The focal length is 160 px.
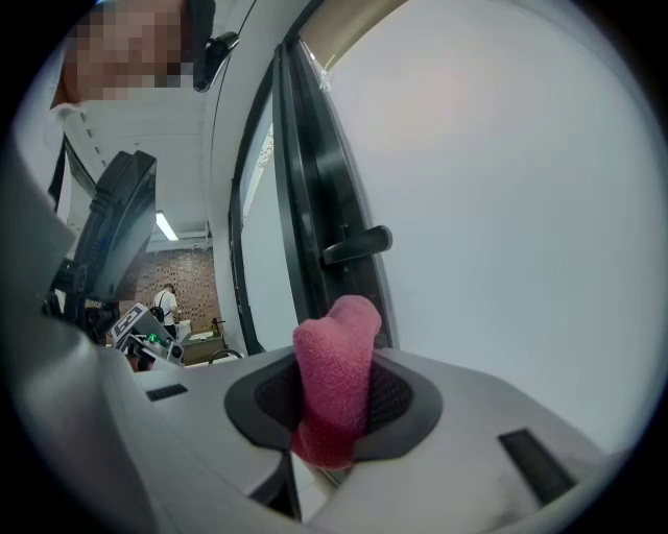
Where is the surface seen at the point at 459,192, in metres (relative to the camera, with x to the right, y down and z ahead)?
(0.140, -0.077, 0.140)

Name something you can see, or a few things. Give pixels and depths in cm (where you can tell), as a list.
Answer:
- handle (357, 245): 16.0 cm
- brick wall (192, 276): 259.8 cm
- distant person (165, 304)

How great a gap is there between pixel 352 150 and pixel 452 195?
0.602ft

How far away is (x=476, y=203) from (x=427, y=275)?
100 millimetres

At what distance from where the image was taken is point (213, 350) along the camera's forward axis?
3.873ft

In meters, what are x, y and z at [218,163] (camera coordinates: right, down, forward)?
(-1.320, -1.115, 1.371)

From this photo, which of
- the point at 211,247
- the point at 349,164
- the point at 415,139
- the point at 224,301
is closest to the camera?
the point at 415,139

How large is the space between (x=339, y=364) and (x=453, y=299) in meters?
0.159

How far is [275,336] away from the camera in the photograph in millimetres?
870

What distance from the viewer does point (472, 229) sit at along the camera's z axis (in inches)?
5.32

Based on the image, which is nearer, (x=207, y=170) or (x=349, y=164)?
(x=349, y=164)

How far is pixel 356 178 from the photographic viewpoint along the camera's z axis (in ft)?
0.778

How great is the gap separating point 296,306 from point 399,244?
219mm

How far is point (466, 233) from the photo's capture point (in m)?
0.140

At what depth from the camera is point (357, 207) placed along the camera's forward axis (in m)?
0.230

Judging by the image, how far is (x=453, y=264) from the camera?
0.500ft

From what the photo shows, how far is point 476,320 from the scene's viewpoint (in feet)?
0.437

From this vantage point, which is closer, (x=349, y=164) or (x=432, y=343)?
(x=432, y=343)
